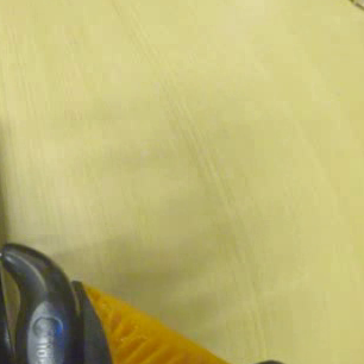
Q1. checking depth order, the point at (237, 67) or the point at (162, 143) nearer the camera?
a: the point at (162, 143) b: the point at (237, 67)
A1. a

Q2. Is the point at (25, 323) or is the point at (197, 146) the farther one from the camera?
a: the point at (197, 146) b: the point at (25, 323)
A2. a

Q3. How far apart are the point at (237, 67) and the bench at (198, 153) in real space, point to point?
a: 5 inches b: 9 inches
A3. a

Q4. Which has the lower depth value, the point at (269, 27) or the point at (281, 181)?
a: the point at (281, 181) b: the point at (269, 27)
A4. a

Q5. How far does the point at (269, 27) sit from the point at (281, 181)?
a: 4 inches b: 8 inches c: 2 inches
A5. b

Q6. Calculate the distance from the point at (189, 67) to the point at (162, 143).
a: 4 inches b: 7 inches
A6. a

Q7. Work out how far the point at (25, 323) is from the point at (197, 146).
a: 15 inches b: 28 inches c: 52 inches d: 8 inches
A7. d

